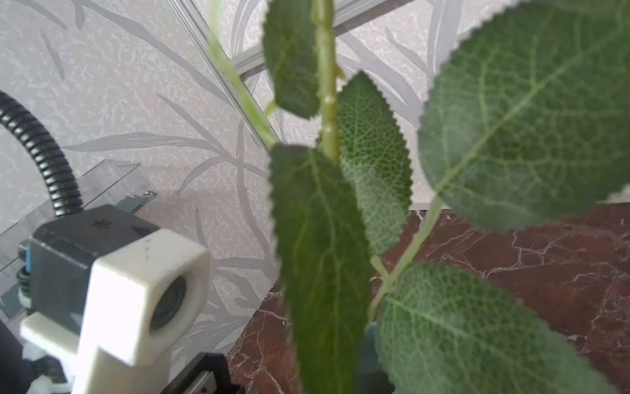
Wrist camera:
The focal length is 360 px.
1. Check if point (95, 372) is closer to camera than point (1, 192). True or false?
True
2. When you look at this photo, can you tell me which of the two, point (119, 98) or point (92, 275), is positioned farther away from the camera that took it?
point (119, 98)
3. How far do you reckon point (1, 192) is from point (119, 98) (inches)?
9.0
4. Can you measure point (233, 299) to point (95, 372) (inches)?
28.7
